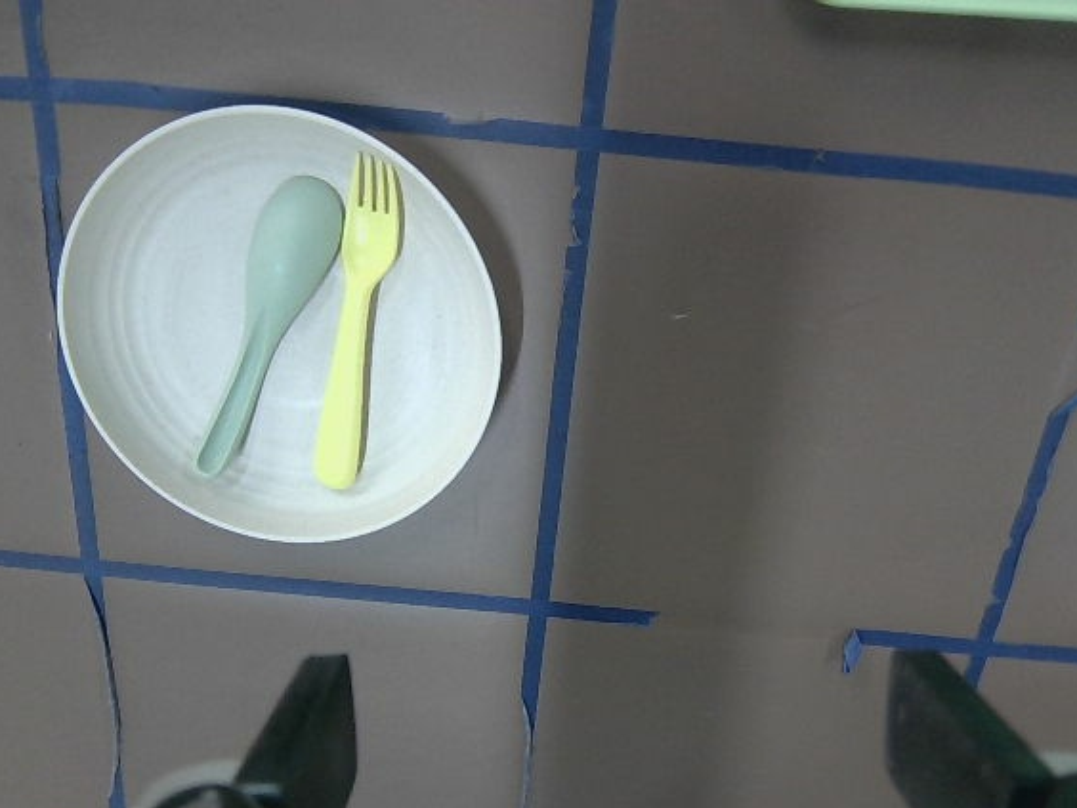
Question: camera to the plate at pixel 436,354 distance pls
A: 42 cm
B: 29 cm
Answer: A

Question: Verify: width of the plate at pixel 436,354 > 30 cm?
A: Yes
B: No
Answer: B

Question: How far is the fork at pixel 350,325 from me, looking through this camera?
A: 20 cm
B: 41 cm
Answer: B

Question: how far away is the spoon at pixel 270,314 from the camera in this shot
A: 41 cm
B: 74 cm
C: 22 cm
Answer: A

